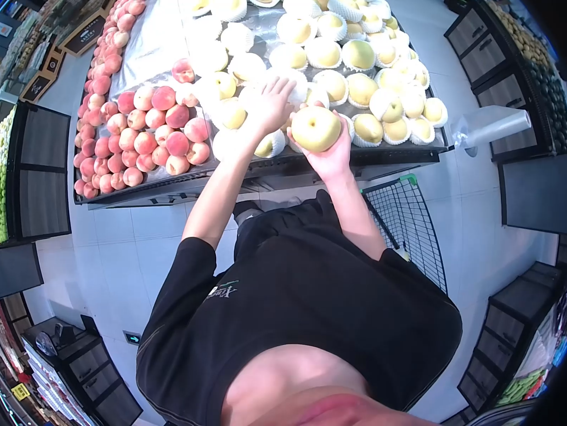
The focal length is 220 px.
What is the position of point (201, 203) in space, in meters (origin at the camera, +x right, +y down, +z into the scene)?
(-0.155, -0.017, 0.392)

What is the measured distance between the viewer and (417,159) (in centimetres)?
75.2

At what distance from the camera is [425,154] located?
683 millimetres

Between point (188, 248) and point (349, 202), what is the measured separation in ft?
1.03

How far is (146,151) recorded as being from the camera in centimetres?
57.8

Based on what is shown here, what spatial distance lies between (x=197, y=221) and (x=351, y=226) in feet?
0.98

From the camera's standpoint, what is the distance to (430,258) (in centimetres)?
90.2

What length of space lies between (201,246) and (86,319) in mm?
3143

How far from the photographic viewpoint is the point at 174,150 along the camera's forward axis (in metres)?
0.55

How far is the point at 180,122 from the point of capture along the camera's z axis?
1.812ft

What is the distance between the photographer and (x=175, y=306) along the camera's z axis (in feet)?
0.85

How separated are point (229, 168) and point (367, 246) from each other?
315 mm

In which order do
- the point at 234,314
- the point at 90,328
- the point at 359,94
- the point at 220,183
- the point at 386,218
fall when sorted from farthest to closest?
the point at 90,328 → the point at 386,218 → the point at 359,94 → the point at 220,183 → the point at 234,314

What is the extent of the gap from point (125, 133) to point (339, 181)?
673 mm

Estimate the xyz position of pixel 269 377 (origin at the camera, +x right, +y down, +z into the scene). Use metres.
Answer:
(-0.009, 0.152, 0.161)

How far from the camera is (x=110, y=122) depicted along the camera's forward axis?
0.51 metres

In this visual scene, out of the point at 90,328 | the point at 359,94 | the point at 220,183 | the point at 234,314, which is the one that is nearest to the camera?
the point at 234,314

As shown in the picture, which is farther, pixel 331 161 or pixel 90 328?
pixel 90 328

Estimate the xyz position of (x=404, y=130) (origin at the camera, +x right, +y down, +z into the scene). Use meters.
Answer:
(0.391, -0.257, 0.585)

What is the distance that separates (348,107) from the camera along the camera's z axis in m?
0.61

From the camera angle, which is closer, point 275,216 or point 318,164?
point 318,164

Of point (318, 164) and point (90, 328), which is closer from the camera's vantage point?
point (318, 164)

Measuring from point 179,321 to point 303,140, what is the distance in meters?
0.34
